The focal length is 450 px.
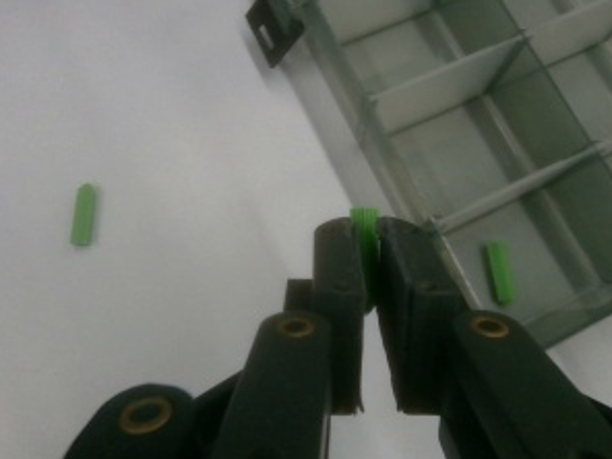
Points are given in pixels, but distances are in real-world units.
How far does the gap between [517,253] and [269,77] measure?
129 mm

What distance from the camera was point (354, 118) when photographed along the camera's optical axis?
7.05 inches

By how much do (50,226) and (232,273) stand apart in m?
0.08

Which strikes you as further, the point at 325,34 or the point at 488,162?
the point at 488,162

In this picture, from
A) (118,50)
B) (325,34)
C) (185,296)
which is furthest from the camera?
(118,50)

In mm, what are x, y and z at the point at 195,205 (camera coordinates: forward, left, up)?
(187, 45, 10)

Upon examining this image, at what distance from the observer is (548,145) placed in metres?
0.17

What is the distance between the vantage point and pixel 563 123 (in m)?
0.15

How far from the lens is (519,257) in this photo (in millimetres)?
179

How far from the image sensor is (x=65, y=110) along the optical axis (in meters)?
0.20

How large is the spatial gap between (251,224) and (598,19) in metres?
0.16

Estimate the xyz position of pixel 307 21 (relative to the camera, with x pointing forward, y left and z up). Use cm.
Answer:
(17.0, 0.0, 7.9)

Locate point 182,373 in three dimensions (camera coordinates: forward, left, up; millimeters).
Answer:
(174, 47, -55)

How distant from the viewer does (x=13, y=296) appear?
0.18m

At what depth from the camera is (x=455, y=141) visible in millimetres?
190

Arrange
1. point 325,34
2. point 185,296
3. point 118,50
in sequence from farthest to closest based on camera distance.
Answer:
point 118,50 > point 185,296 > point 325,34

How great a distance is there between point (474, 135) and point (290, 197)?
0.08 meters

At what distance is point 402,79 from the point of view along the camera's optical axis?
19.7cm

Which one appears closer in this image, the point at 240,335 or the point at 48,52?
the point at 240,335

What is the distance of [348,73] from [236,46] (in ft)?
0.24

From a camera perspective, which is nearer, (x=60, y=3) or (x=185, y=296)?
(x=185, y=296)

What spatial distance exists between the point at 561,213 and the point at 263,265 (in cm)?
12.4

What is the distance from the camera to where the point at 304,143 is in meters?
0.19
